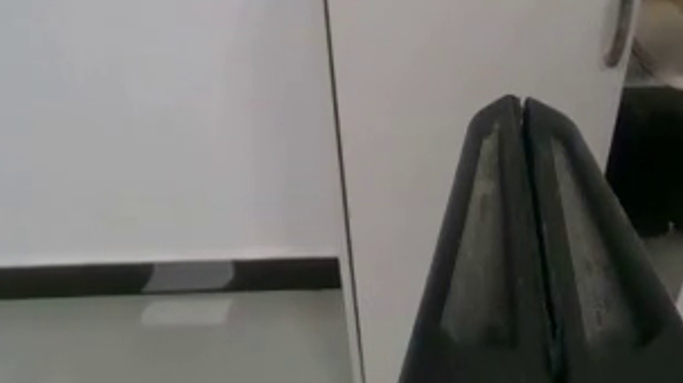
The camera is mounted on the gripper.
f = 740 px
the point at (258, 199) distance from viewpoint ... 42.3 inches.
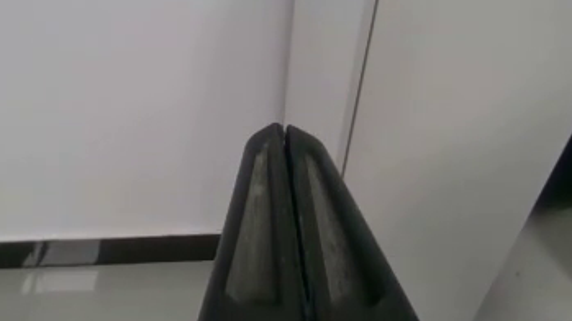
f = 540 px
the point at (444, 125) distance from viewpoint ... 21.7 inches.
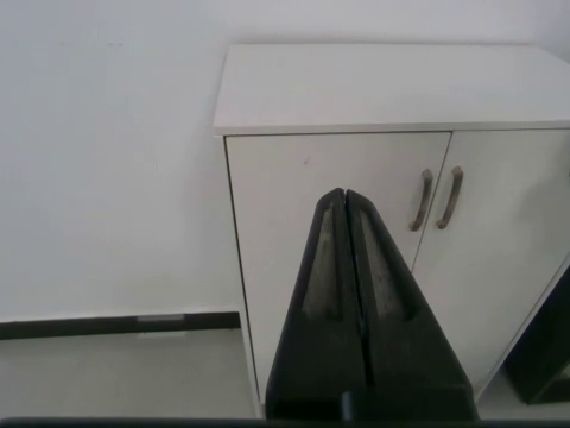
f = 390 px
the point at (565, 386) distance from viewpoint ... 32.7 inches.
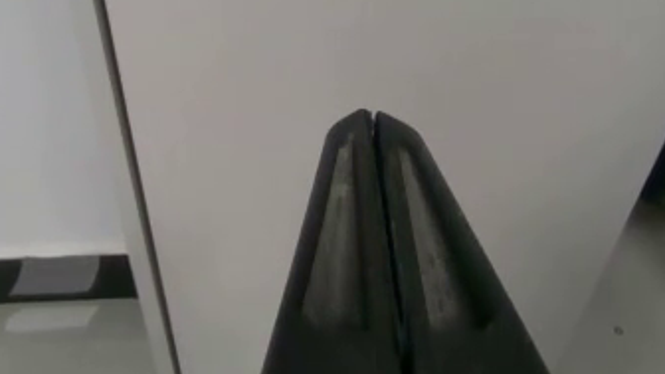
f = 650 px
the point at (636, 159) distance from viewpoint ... 12.9 inches.
